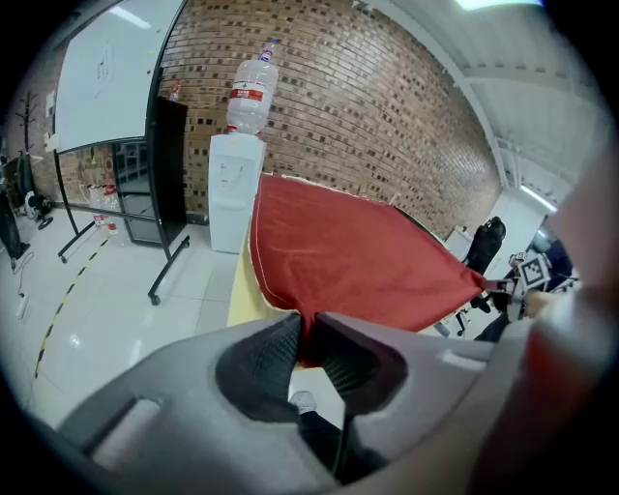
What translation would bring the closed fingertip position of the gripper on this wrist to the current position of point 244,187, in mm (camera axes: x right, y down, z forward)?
(-410, -400, 712)

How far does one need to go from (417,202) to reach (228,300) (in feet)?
7.558

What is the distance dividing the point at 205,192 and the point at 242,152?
696 millimetres

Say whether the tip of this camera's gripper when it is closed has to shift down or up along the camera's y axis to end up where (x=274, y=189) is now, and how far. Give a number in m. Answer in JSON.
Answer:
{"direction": "up", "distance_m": 0.207}

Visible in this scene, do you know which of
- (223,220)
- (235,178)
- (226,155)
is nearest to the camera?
(226,155)

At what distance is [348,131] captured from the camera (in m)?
1.047

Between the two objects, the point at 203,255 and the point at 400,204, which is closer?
the point at 203,255

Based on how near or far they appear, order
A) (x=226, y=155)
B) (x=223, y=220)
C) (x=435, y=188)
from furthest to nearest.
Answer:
(x=435, y=188), (x=223, y=220), (x=226, y=155)

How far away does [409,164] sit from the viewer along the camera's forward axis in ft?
4.316

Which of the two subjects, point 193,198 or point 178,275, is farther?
point 193,198

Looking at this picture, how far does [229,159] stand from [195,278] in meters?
0.799

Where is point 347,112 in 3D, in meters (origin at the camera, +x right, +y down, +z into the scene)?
(0.310, -1.074, 0.941)

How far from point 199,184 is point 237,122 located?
2.313 ft

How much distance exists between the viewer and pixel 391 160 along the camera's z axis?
1.260m

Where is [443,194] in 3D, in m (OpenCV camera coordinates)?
(1.981, -0.724, 1.664)

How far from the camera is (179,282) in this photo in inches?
29.91

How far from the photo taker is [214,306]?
2.437 ft

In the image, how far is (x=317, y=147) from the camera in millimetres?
1096

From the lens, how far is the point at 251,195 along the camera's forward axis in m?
0.865

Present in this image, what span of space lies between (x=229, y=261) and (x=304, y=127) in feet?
3.969

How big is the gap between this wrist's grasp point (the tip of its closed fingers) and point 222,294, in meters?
0.953

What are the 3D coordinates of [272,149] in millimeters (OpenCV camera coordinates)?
(-300, -756, 1037)

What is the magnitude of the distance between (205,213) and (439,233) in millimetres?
3580

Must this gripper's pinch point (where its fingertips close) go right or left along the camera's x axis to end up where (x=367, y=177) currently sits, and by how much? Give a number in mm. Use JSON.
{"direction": "right", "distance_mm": 566}

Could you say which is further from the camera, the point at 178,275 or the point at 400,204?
the point at 400,204

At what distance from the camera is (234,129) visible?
0.669 meters

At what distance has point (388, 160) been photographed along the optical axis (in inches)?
49.46
